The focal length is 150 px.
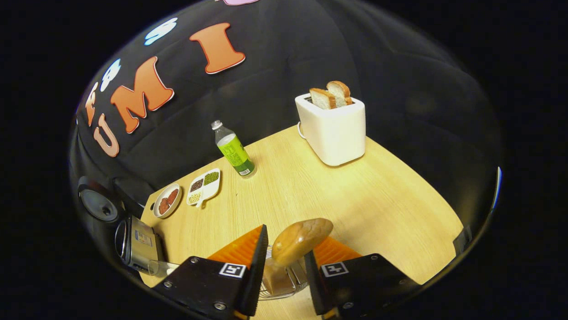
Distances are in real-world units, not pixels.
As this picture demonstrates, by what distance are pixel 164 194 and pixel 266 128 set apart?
2.021 feet

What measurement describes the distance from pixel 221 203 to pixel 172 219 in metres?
0.256

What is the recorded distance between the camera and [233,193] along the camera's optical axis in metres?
0.403

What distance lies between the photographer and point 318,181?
1.114ft

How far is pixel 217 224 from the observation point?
1.067ft

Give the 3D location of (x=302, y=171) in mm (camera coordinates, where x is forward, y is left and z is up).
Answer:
(386, -50, -35)

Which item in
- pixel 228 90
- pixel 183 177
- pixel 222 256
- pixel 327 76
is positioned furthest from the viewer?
pixel 183 177

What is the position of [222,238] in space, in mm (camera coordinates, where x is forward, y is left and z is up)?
(285, 148, -214)

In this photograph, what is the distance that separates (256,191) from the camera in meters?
0.382

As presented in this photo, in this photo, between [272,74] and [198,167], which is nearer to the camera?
[272,74]

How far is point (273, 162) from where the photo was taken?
46.2cm

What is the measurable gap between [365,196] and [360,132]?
0.157 metres

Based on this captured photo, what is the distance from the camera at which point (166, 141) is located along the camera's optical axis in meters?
0.508

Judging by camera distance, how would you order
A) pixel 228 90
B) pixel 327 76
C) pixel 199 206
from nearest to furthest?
pixel 199 206
pixel 228 90
pixel 327 76

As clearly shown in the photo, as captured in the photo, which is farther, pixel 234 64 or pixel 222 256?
pixel 234 64

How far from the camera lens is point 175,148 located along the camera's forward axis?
54.2cm

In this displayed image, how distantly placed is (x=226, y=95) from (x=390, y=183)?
2.025 feet

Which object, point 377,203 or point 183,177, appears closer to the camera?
point 377,203

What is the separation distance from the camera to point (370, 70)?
0.449 m

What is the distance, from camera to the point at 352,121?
0.867 feet

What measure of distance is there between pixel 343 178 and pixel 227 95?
0.517m

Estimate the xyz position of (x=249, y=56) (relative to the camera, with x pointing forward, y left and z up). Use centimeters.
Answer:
(41.6, 13.0, 44.9)

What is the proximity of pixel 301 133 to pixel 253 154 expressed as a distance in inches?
8.01
